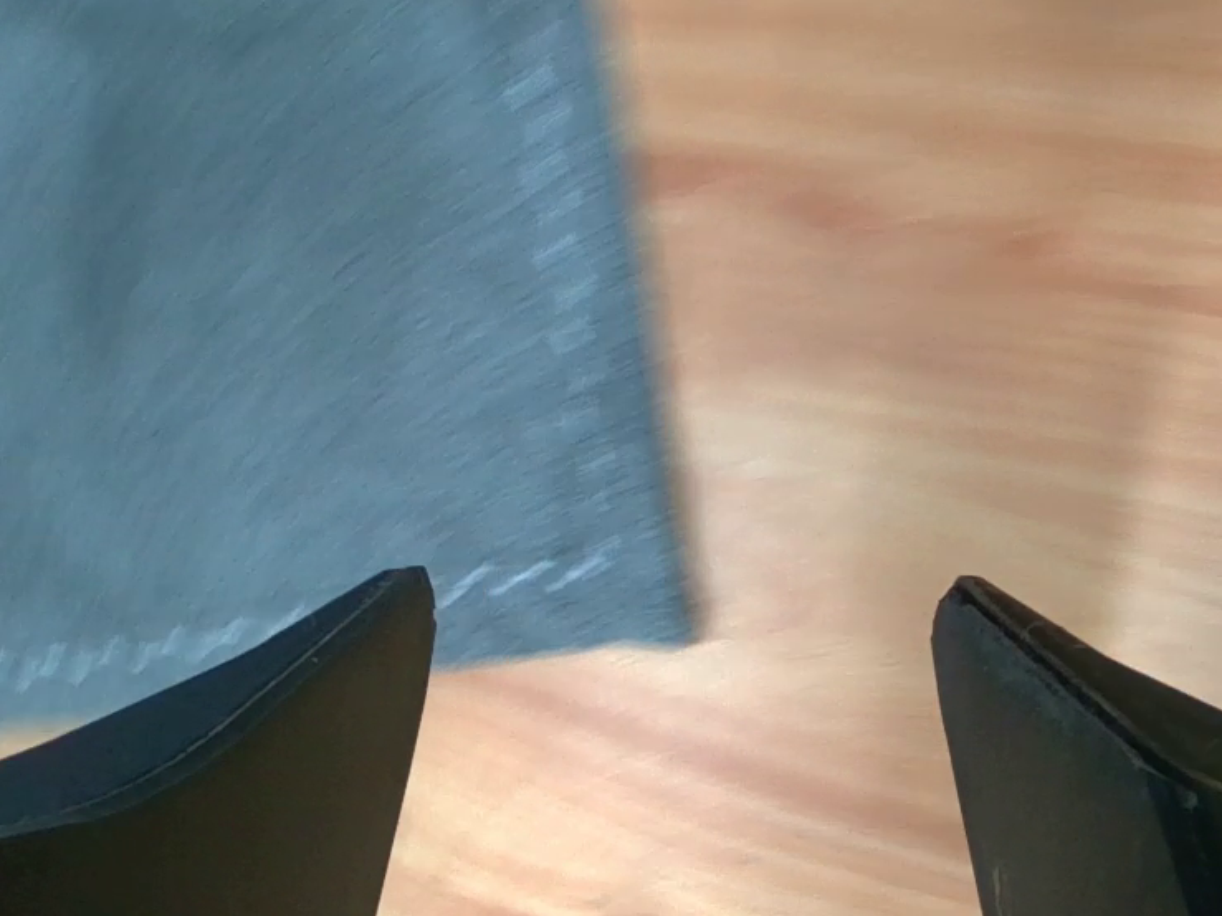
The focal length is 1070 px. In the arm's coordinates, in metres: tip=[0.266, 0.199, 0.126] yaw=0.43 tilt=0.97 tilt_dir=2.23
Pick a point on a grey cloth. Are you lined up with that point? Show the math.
Grey cloth: at (161, 348)
Going straight down, the gripper lands at: (834, 574)
Error right in the picture ≈ -0.203 m
Error up in the picture ≈ 0.069 m
Picture right, in the arm's axes = (cos(yaw), sin(yaw)) = (cos(0.43), sin(0.43)) = (0.909, 0.417)
Picture up, in the arm's axes = (-sin(yaw), cos(yaw)) = (-0.417, 0.909)
Move = error right · picture right + error up · picture up = -0.203 · (0.909, 0.417) + 0.069 · (-0.417, 0.909) = (-0.213, -0.022) m
New position = tip + move = (0.266, 0.199) + (-0.213, -0.022) = (0.053, 0.177) m
Distance to move = √((-0.213)² + (-0.022)²) = 0.214 m
Lined up (within 0.02 m)? 0.214 ≥ 0.02, so no
